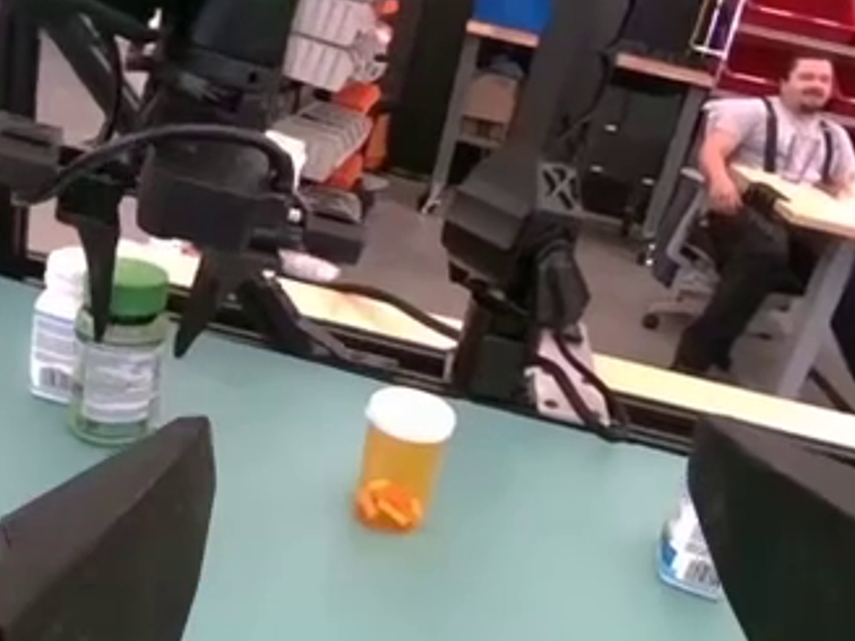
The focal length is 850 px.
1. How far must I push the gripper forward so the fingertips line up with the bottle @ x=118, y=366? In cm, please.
30.8
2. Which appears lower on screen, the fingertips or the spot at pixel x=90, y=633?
the spot at pixel x=90, y=633
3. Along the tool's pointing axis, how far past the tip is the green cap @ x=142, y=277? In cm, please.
32.7
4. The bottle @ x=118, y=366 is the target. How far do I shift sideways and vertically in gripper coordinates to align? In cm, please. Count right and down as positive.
(-14.3, 13.1)
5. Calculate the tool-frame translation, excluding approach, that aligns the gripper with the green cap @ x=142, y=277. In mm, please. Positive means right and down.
(-132, 89)
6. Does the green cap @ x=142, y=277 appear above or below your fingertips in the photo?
above
